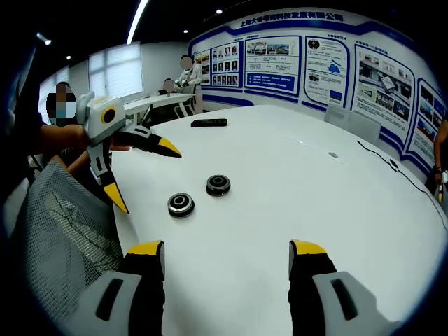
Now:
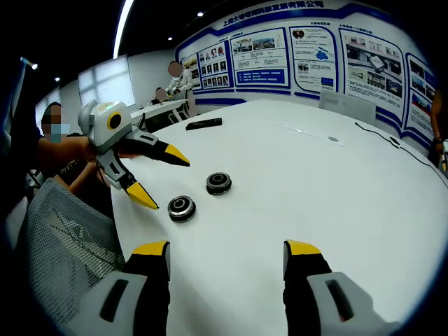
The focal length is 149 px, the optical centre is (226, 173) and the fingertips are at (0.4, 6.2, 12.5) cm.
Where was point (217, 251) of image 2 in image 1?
[211, 250]
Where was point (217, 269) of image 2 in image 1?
[210, 268]
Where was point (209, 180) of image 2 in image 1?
[209, 181]
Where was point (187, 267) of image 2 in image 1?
[182, 264]
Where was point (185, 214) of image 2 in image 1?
[184, 211]
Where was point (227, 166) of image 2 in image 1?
[228, 169]
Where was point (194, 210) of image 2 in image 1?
[192, 208]
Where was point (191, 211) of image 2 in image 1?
[190, 209]
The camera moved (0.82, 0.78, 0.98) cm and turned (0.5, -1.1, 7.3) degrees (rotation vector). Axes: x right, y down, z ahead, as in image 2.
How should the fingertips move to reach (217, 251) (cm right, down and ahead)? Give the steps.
In image 1: (211, 250)
Lens distortion: small
Without the rotation = (211, 250) rotated by (-0.5, 1.1, -7.3) degrees = (224, 253)
Parallax in x = 224 - 217 = 7 px, too small to triangulate
Depth by eye: about 16.4 cm
Right of the camera: about -1.2 cm
Down from the camera: about 9.6 cm
From the fingertips = (right, down, depth) - fingertips = (-1.2, 9.6, 16.4) - (0.4, 6.2, 12.5) = (-1.6, 3.4, 3.9) cm
Between the fingers? no
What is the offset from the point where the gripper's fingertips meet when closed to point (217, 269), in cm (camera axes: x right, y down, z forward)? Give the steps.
In image 1: (210, 268)
Lens distortion: too large to triangulate
Depth by eye: about 14.5 cm
Right of the camera: about -1.1 cm
Down from the camera: about 11.0 cm
From the fingertips = (right, down, depth) - fingertips = (-1.1, 11.0, 14.5) - (0.4, 6.2, 12.5) = (-1.5, 4.8, 2.0) cm
Between the fingers? no
